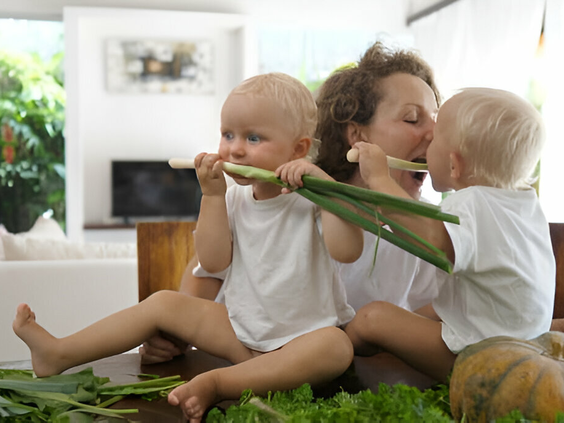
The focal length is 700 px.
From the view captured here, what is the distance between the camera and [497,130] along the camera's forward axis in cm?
105

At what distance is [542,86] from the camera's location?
210 inches

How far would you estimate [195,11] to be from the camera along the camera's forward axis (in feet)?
24.4

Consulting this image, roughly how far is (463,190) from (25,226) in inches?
298

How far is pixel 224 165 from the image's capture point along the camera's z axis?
3.73 ft

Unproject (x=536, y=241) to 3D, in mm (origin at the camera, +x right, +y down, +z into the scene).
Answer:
(398, 47, 1087)

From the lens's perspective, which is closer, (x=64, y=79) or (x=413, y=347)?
(x=413, y=347)

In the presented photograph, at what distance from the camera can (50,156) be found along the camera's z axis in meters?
7.85

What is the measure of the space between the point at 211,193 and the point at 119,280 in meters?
2.05

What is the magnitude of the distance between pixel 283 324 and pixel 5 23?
7.67 m

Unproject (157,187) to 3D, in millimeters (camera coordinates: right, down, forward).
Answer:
(-1364, -260, 7756)

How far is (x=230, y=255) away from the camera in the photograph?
4.02ft

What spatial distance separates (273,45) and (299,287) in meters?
6.91

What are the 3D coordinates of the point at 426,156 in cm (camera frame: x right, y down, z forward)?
(26, -10, 128)

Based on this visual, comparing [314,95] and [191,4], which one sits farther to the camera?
[191,4]

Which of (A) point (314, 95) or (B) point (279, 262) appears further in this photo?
(A) point (314, 95)

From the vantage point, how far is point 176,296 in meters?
1.18

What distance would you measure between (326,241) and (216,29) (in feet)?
23.2

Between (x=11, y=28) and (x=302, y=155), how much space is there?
7465 millimetres

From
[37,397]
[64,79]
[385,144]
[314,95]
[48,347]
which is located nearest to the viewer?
[37,397]

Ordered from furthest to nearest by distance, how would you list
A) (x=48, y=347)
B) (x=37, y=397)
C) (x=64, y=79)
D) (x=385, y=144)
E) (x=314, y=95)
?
1. (x=64, y=79)
2. (x=314, y=95)
3. (x=385, y=144)
4. (x=48, y=347)
5. (x=37, y=397)

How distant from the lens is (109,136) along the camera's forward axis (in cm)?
778

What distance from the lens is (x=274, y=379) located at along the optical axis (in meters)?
1.03
